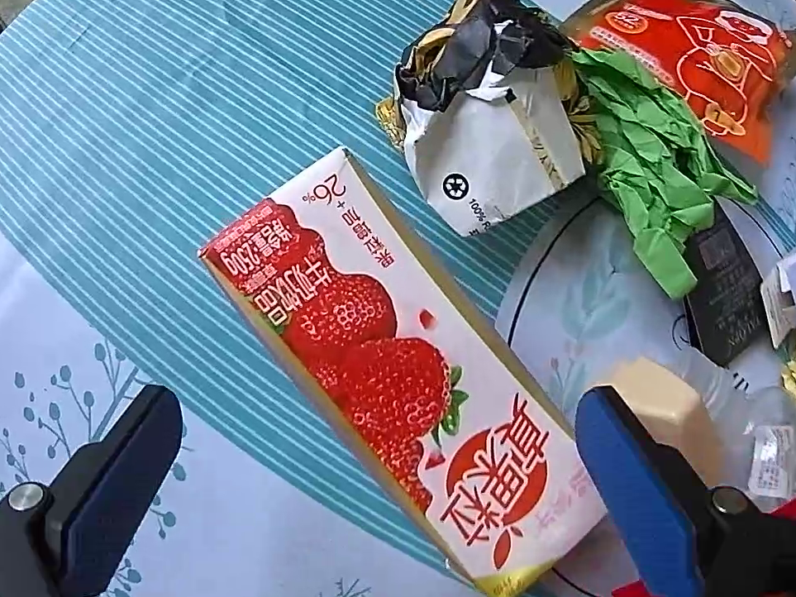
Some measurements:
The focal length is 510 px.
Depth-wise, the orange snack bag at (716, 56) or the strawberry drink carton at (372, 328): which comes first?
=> strawberry drink carton
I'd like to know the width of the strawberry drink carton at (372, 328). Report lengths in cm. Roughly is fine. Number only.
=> 5
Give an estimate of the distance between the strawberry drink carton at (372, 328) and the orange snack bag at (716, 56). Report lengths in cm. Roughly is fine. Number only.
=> 21
